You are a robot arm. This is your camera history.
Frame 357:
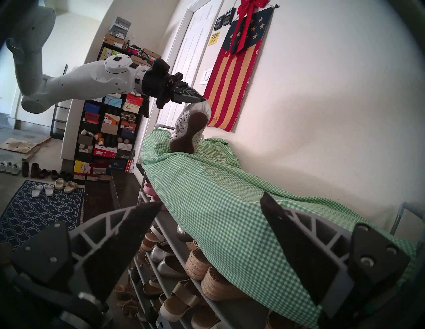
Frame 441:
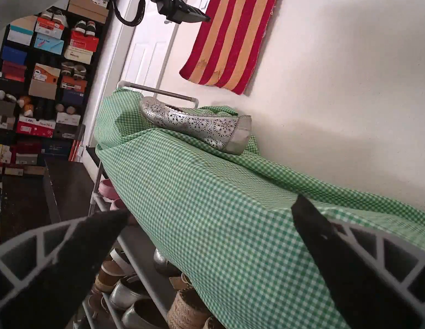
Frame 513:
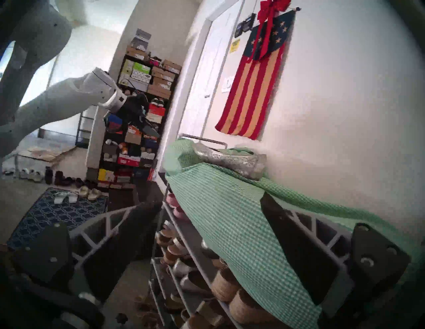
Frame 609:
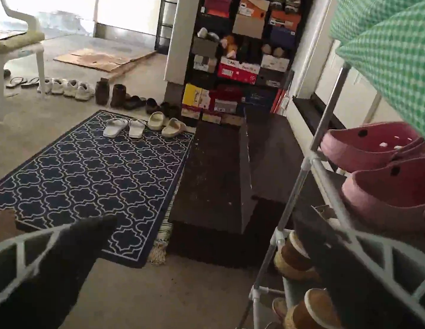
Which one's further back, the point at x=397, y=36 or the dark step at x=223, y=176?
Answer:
dark step at x=223, y=176
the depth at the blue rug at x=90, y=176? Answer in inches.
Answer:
55.2
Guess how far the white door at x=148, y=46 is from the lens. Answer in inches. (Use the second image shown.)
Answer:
61.4
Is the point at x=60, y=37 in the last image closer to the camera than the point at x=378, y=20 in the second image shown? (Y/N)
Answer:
N.
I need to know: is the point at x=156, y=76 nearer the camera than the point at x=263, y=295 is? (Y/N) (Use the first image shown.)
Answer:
N.
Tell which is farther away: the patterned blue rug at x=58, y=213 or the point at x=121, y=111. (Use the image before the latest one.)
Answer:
patterned blue rug at x=58, y=213
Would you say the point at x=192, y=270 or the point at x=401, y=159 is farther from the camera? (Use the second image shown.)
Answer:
point at x=401, y=159
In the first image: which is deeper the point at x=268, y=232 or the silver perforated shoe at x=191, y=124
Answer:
silver perforated shoe at x=191, y=124
